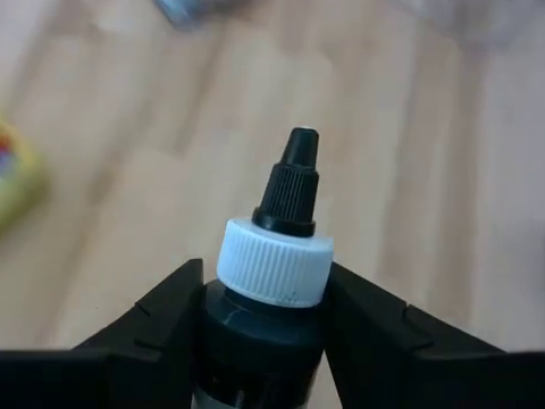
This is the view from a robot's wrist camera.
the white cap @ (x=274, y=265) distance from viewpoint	80 mm
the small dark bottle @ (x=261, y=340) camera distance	77 mm
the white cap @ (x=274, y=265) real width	15 mm
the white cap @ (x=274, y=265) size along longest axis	25 mm
